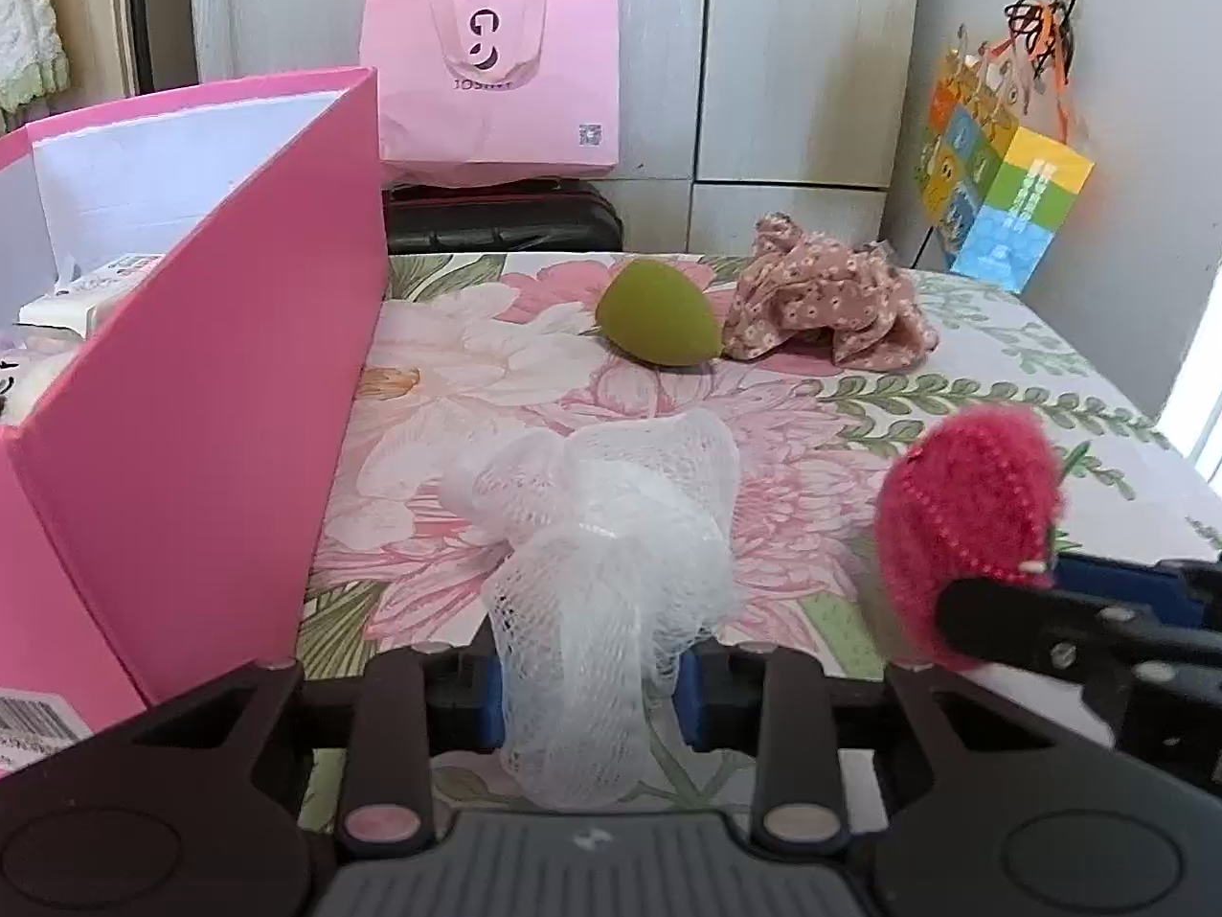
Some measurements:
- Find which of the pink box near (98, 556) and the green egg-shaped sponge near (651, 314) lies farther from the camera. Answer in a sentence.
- Checking the pink box near (98, 556) against the green egg-shaped sponge near (651, 314), the farther from the camera turns out to be the green egg-shaped sponge.
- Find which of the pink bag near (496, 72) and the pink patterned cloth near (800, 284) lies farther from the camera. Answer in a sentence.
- Checking the pink bag near (496, 72) against the pink patterned cloth near (800, 284), the farther from the camera turns out to be the pink bag.
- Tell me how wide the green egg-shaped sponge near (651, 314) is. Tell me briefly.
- The green egg-shaped sponge near (651, 314) is roughly 0.052m across.
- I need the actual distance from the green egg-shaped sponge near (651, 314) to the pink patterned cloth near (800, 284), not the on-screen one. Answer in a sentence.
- As the crow flies, the green egg-shaped sponge near (651, 314) to the pink patterned cloth near (800, 284) is 0.063m.
